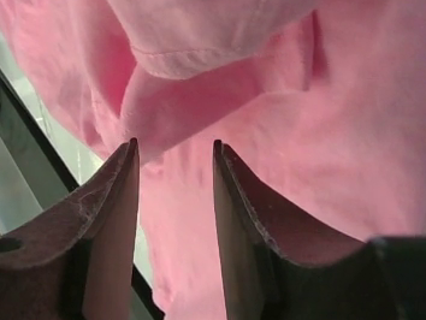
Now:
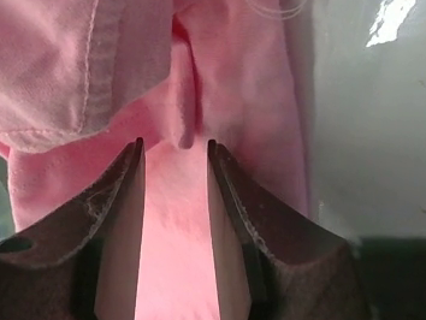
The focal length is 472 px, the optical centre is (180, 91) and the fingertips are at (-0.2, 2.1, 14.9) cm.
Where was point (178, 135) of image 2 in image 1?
[296, 79]
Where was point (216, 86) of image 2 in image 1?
[340, 29]
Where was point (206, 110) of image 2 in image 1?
[325, 55]
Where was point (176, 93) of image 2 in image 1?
[296, 38]
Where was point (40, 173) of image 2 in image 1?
[151, 116]
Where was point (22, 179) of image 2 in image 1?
[135, 121]
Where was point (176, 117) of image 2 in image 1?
[295, 60]
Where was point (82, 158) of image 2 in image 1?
[190, 103]
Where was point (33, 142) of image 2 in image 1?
[184, 65]
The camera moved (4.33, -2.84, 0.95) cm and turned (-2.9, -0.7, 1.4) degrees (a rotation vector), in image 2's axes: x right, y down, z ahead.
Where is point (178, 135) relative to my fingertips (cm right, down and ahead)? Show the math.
Match in image 1: (296, 79)
Lens distortion: small
Corrected for the turn = (296, 79) rotated by (2.9, 0.7, -1.4) degrees = (302, 52)
Disparity in x = 302 − 178 = 124 px
Pixels from centre = 302 − 180 = 122 px
Depth = (focal length × move right − pixels from centre × move ahead) ÷ disparity = (472 × 4.33 − 122 × 0.95) ÷ 124 = (2043.76 − 115.9) ÷ 124 = 1927.86 ÷ 124 = 15.5 cm
Right of the camera = (x − centre x) × depth ÷ focal length = (178 − 180) × 15.5 ÷ 472 = -0.1 cm
Down from the camera = (y − centre y) × depth ÷ focal length = (135 − 91) × 15.5 ÷ 472 = 1.4 cm
Offset = (right, down, depth) − fingertips = (-0.1, 1.4, 15.5) − (-0.2, 2.1, 14.9) = (0.1, -0.7, 0.6) cm
Between the fingers? maybe
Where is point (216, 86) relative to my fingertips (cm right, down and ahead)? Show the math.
Match in image 1: (340, 29)
Lens distortion: small
Corrected for the turn = (340, 29) rotated by (2.9, 0.7, -1.4) degrees = (346, 0)
Disparity in x = 346 − 216 = 130 px
Pixels from centre = 346 − 180 = 166 px
Depth = (focal length × move right − pixels from centre × move ahead) ÷ disparity = (472 × 4.33 − 166 × 0.95) ÷ 130 = (2043.76 − 157.7) ÷ 130 = 1886.06 ÷ 130 = 14.5 cm
Right of the camera = (x − centre x) × depth ÷ focal length = (216 − 180) × 14.5 ÷ 472 = 1.1 cm
Down from the camera = (y − centre y) × depth ÷ focal length = (86 − 91) × 14.5 ÷ 472 = -0.2 cm
Offset = (right, down, depth) − fingertips = (1.1, -0.2, 14.5) − (-0.2, 2.1, 14.9) = (1.3, -2.3, -0.4) cm
Between the fingers? maybe
